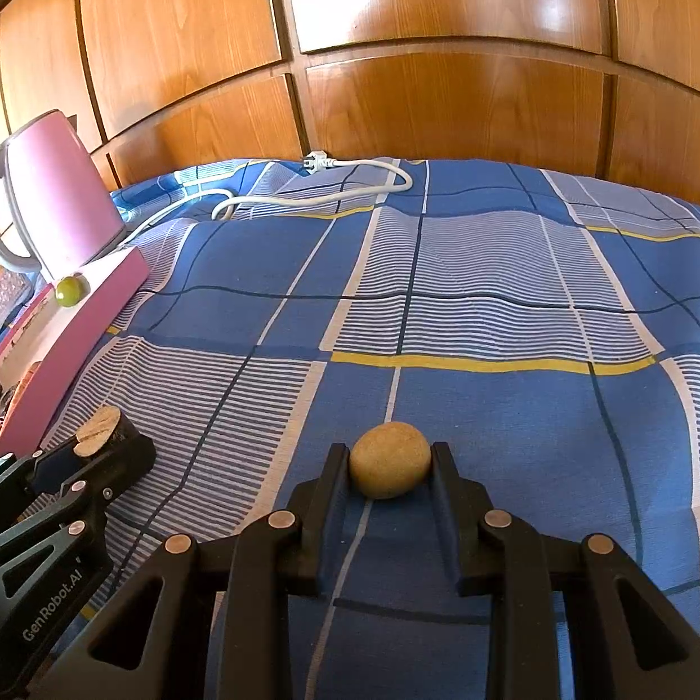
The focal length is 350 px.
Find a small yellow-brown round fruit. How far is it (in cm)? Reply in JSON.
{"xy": [391, 459], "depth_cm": 10.4}
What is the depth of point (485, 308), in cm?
17.7
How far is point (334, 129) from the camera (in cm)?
36.1
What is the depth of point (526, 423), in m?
0.13
